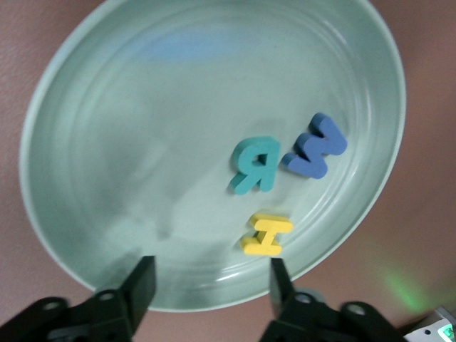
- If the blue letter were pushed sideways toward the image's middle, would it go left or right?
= left
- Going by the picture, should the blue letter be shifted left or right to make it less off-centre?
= left
